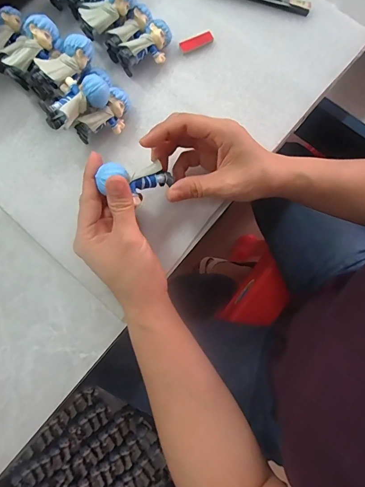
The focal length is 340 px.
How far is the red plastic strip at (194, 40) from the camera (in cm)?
37.1
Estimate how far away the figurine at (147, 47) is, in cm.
35.5
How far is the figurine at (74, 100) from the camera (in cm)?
31.0
